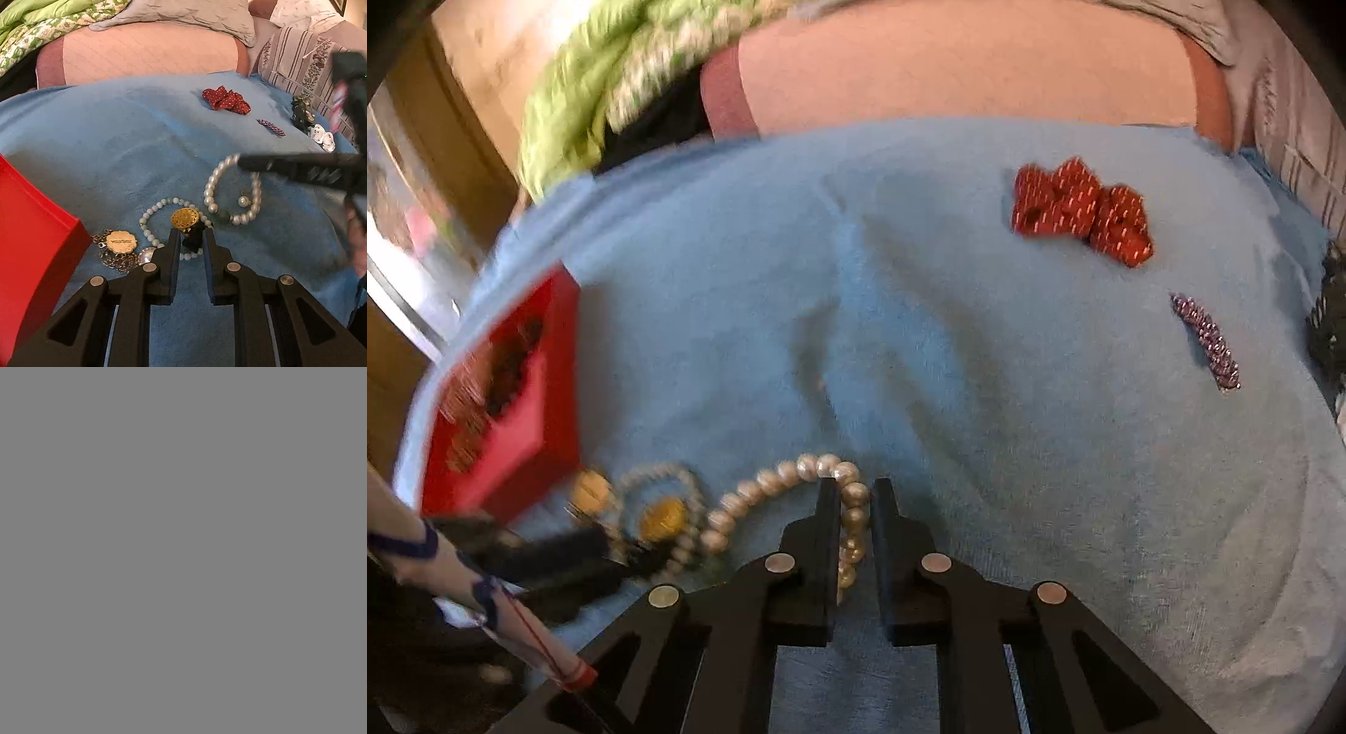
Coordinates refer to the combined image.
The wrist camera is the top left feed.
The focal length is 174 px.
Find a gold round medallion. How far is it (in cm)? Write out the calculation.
Position in the image: (185, 218)
Edge pixels: (172, 224), (197, 212)
Size in pixels = √((197 − 172)² + (224 − 212)²) = 28 px
True size ≈ 2.4 cm
Distance from the camera = focal length × true size / size in pixels = 174 × 2.4 / 28 = 14.9 cm
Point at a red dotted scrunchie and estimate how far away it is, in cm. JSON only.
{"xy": [226, 99], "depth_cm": 29.5}
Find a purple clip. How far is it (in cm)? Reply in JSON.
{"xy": [271, 127], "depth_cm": 31.2}
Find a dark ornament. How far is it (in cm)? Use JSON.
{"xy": [302, 113], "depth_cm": 37.6}
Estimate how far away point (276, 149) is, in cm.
26.7
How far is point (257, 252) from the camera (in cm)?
14.4
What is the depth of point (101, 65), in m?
0.349
